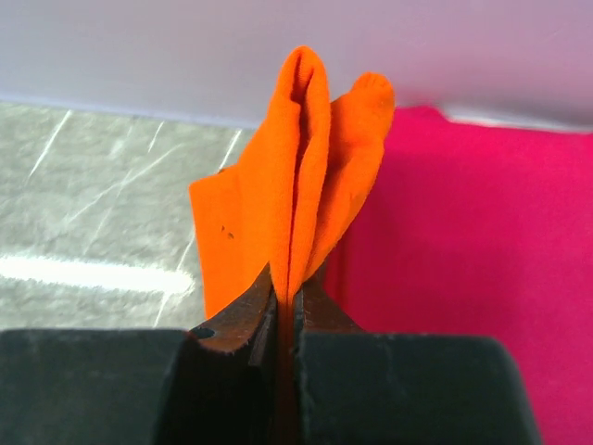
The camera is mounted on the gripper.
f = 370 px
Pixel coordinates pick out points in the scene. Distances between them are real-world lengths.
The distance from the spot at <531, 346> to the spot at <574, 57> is 17.4 cm.
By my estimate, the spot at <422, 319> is 23.5 cm from the camera.
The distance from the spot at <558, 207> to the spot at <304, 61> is 22.6 cm.
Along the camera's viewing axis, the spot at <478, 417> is 2.9 cm out.
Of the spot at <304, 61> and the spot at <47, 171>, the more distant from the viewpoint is the spot at <47, 171>.
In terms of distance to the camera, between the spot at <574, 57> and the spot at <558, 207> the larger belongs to the spot at <558, 207>.
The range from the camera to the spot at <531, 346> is 23.0 cm.
